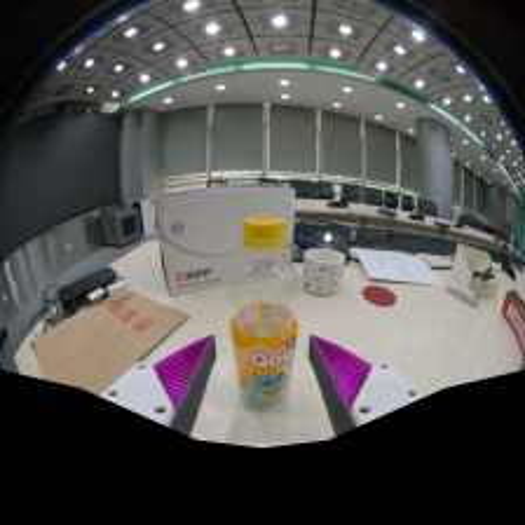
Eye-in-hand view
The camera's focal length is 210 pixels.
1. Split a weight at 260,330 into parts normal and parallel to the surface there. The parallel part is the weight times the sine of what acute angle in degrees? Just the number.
89
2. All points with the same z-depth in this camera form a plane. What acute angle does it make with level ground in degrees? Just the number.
67
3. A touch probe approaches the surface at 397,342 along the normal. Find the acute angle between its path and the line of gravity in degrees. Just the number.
0
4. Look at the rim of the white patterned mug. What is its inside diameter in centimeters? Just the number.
8.8
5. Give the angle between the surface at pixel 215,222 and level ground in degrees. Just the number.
89
